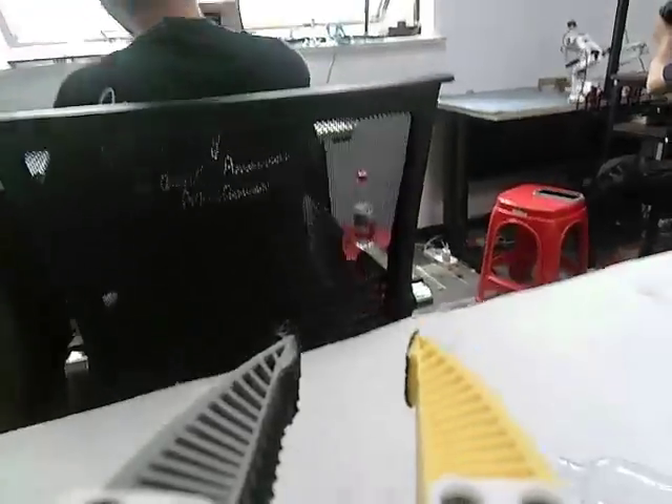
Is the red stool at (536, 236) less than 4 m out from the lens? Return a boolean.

true

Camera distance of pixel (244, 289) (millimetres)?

Roughly 598 mm from the viewpoint.

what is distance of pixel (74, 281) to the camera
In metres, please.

Its depth is about 0.536 m.

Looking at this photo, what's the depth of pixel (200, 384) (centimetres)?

Its depth is about 41.1 cm.

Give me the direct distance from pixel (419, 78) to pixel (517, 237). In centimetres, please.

roughly 133.0 cm

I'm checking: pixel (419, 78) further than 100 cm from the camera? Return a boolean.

false

